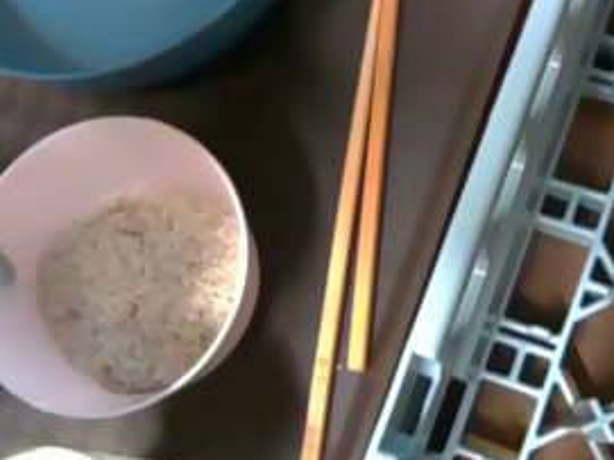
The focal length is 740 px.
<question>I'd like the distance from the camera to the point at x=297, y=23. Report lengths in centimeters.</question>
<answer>Close to 35.8 cm.</answer>
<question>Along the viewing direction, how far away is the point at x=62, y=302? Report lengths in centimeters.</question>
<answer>Close to 35.2 cm.</answer>
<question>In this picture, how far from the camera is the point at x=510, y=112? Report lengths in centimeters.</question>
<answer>Somewhere near 21.5 cm.</answer>
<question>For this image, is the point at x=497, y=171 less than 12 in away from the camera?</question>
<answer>Yes</answer>
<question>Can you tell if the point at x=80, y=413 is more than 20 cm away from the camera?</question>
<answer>Yes</answer>
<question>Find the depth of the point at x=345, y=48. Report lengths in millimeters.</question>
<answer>It's roughly 347 mm from the lens.</answer>
